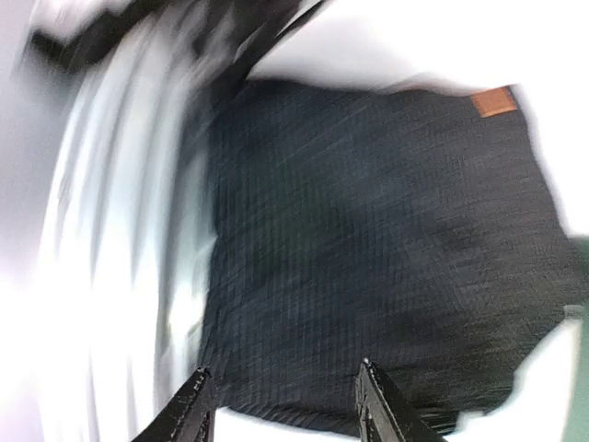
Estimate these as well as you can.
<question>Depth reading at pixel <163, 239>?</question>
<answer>~7 in</answer>
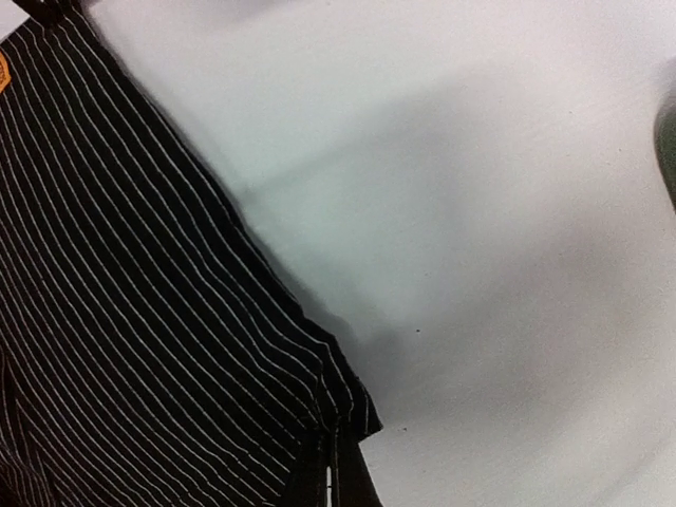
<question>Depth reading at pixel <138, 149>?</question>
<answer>~4 in</answer>
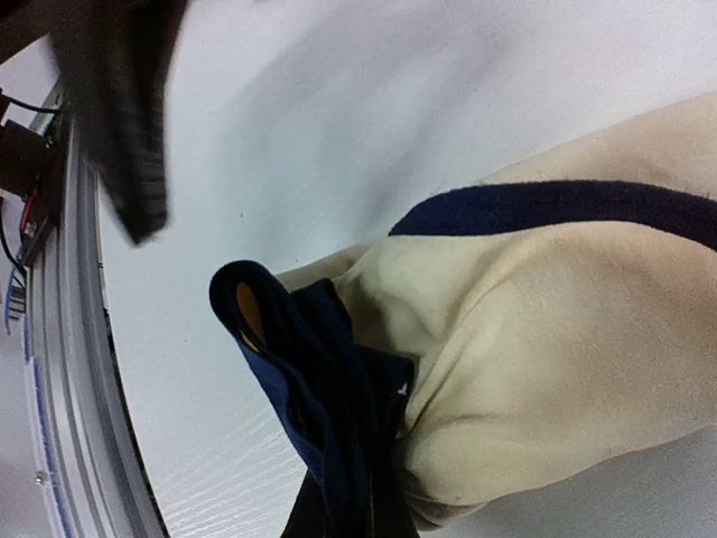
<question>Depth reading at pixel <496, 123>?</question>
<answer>~4 in</answer>
